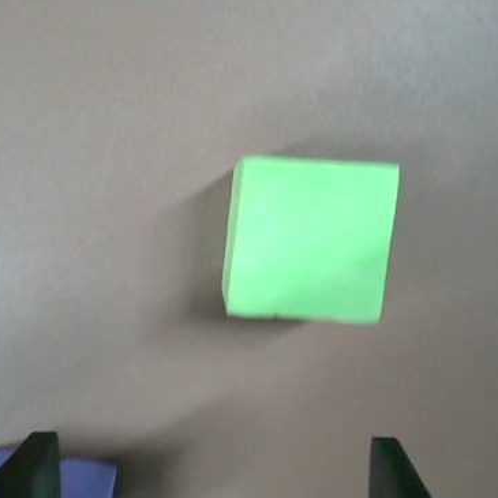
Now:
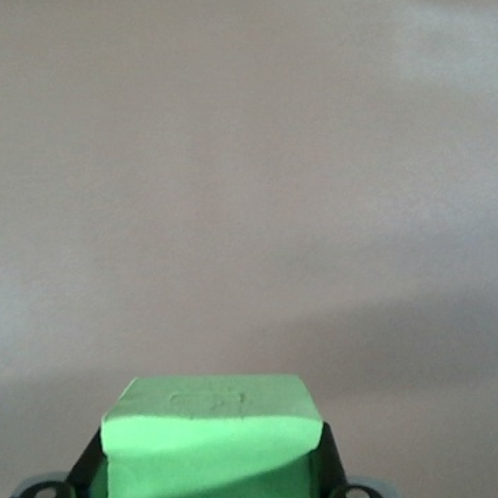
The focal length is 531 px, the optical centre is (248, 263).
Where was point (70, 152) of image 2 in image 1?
out of view
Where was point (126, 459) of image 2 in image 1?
moved
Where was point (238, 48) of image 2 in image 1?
out of view
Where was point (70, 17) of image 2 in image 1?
out of view
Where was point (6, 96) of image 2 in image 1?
out of view
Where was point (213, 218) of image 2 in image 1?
out of view
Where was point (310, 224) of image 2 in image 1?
out of view
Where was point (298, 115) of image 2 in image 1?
out of view
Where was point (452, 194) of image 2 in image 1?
out of view
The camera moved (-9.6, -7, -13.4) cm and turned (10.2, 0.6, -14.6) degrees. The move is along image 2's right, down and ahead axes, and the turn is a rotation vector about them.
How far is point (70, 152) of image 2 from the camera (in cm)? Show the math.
Same point in image 1: out of view, so can't triangulate
Estimated depth: about 37.1 cm
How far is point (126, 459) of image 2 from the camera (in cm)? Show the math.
Same point in image 1: it moved, so can't triangulate
Estimated depth: about 13.2 cm
